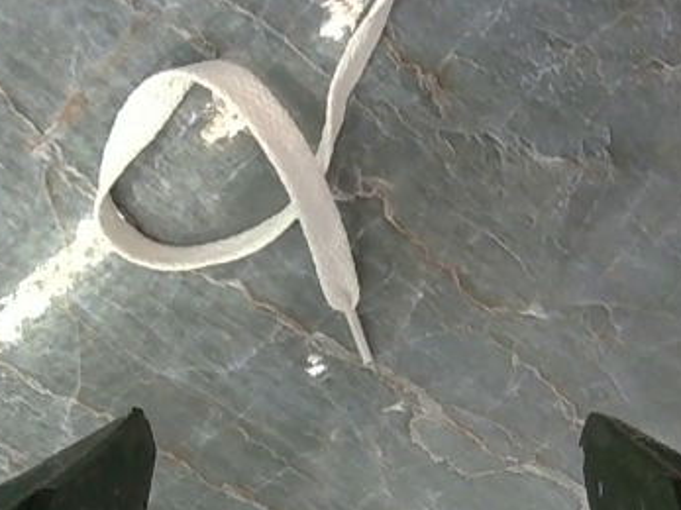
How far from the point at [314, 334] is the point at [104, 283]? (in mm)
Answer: 52
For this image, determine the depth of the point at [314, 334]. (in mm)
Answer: 186
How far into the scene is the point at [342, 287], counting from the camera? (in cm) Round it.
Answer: 17
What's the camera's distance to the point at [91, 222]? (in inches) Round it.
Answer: 7
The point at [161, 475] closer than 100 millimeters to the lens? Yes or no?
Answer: no
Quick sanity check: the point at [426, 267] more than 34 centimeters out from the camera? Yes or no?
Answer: no
